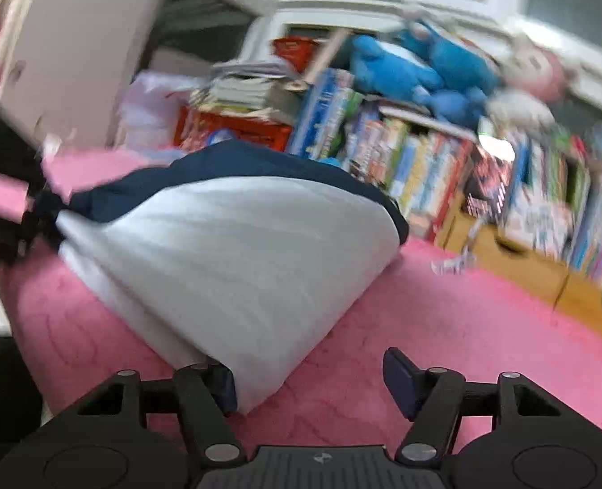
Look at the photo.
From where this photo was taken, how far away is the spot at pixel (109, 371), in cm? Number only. 12.9
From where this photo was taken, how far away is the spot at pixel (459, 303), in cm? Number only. 35.2
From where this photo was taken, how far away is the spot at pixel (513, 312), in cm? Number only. 38.7
